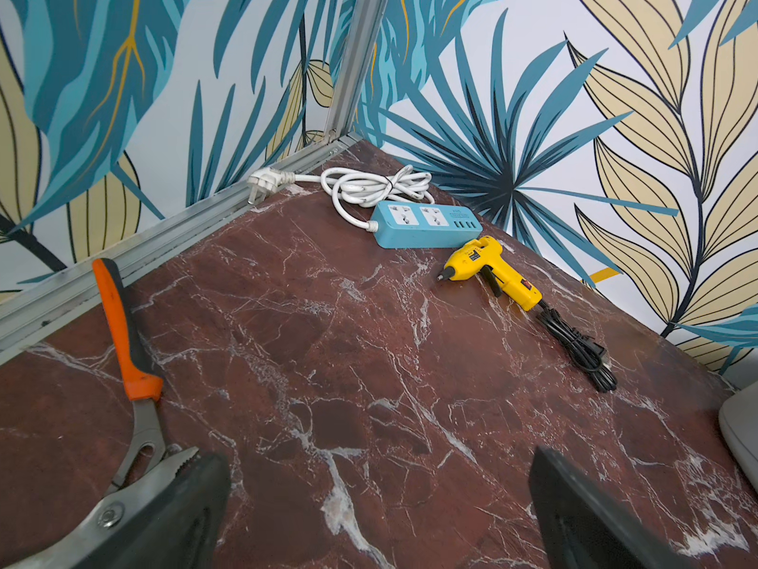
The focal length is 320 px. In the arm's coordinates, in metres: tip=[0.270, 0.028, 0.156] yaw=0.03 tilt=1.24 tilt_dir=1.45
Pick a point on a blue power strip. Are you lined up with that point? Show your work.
Blue power strip: pixel (422, 224)
Going straight down, the gripper lands at: (280, 531)
Gap right in the image ≈ 0.111 m
Gap up in the image ≈ 0.296 m
Image right, in the arm's axes = (cos(yaw), sin(yaw)) = (cos(0.03), sin(0.03)) = (1.000, 0.030)
Image up, in the arm's axes = (-sin(yaw), cos(yaw)) = (-0.030, 1.000)
Move = gap right * image right + gap up * image up = 0.111 * (1.000, 0.030) + 0.296 * (-0.030, 1.000) = (0.102, 0.299) m
New position = tip + move = (0.270, 0.028) + (0.102, 0.299) = (0.372, 0.327) m
Distance to move = sqrt(0.102^2 + 0.299^2) = 0.316 m
Lined up (within 0.02 m)? 0.316 >= 0.02, so no
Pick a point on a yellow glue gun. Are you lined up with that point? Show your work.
Yellow glue gun: pixel (491, 271)
Going straight down, the gripper lands at: (280, 531)
Gap right in the image ≈ 0.214 m
Gap up in the image ≈ 0.265 m
Image right, in the arm's axes = (cos(yaw), sin(yaw)) = (cos(0.03), sin(0.03)) = (1.000, 0.030)
Image up, in the arm's axes = (-sin(yaw), cos(yaw)) = (-0.030, 1.000)
Move = gap right * image right + gap up * image up = 0.214 * (1.000, 0.030) + 0.265 * (-0.030, 1.000) = (0.206, 0.271) m
New position = tip + move = (0.270, 0.028) + (0.206, 0.271) = (0.476, 0.299) m
Distance to move = sqrt(0.206^2 + 0.271^2) = 0.340 m
Lined up (within 0.02 m)? 0.340 >= 0.02, so no
